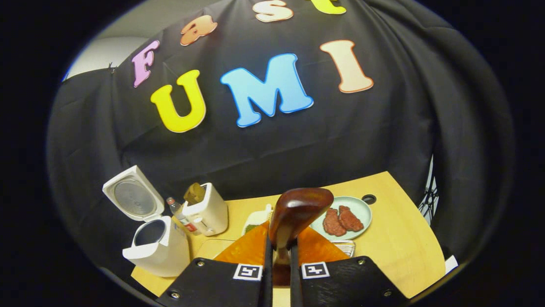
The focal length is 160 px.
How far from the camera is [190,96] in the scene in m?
0.643

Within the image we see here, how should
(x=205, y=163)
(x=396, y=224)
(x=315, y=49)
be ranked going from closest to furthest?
(x=396, y=224) < (x=315, y=49) < (x=205, y=163)

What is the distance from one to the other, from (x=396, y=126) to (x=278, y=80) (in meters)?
0.607

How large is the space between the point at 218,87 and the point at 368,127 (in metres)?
0.712

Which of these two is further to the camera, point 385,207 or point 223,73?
point 223,73

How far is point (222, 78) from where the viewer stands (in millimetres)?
616

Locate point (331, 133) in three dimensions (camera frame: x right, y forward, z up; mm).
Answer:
(259, 664, 100)

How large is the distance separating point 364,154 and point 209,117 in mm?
763

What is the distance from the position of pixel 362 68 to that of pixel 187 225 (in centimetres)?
106.3

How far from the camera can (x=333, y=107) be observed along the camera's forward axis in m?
0.619

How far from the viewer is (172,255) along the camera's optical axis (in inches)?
12.53

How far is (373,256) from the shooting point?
26.0 cm

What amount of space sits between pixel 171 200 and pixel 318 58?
891 millimetres

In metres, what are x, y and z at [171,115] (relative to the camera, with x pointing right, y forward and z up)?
(-0.520, 0.673, 0.221)

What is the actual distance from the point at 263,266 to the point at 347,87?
720 millimetres

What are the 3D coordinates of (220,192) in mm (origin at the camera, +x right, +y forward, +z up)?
(-299, 845, -253)

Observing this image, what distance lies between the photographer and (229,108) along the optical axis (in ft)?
2.203

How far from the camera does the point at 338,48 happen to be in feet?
1.664

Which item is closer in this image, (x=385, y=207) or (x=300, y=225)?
(x=300, y=225)

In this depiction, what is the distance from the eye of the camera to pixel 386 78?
508 mm

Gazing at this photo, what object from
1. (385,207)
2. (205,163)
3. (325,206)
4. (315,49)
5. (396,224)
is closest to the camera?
(325,206)

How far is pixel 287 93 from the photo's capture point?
627 mm

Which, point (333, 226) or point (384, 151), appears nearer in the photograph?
point (333, 226)
